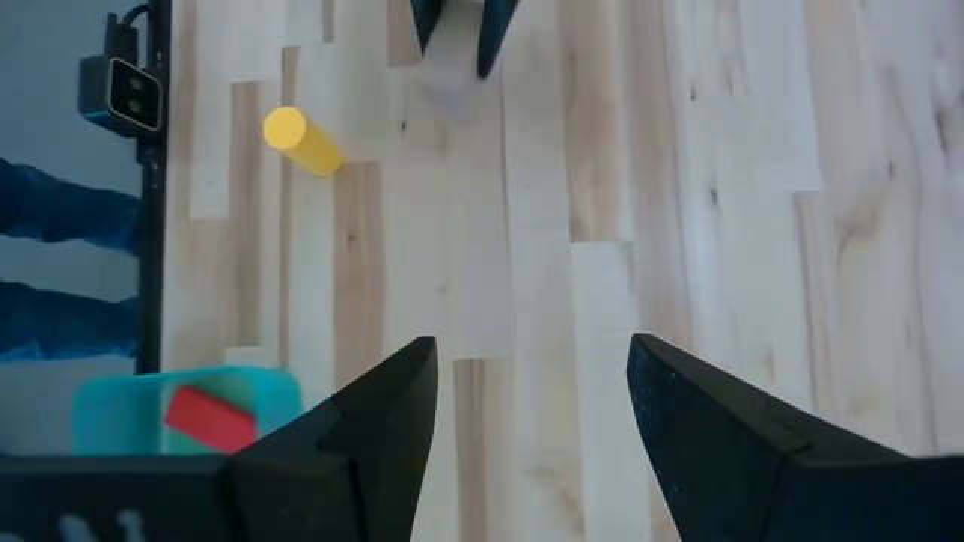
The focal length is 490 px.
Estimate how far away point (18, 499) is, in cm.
3.6
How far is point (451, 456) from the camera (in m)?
0.34
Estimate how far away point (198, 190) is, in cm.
38.8
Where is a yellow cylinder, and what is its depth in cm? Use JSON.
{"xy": [292, 134], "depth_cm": 31.8}
